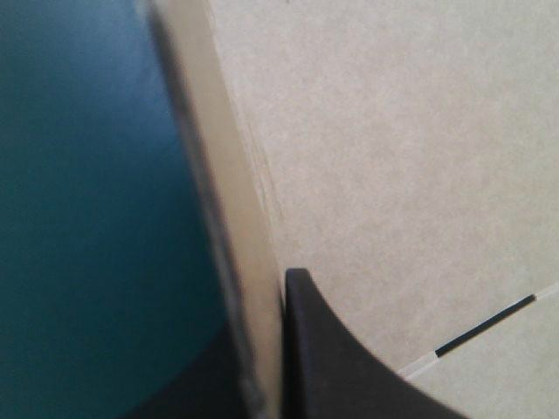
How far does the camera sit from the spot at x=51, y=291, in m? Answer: It's 0.198 meters away.
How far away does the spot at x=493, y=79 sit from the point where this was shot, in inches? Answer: It's 8.4 inches away.
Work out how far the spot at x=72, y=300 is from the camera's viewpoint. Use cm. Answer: It's roughly 19.9 centimeters from the lens.
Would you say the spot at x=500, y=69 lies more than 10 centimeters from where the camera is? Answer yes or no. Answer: Yes
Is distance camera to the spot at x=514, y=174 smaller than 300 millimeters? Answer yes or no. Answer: Yes
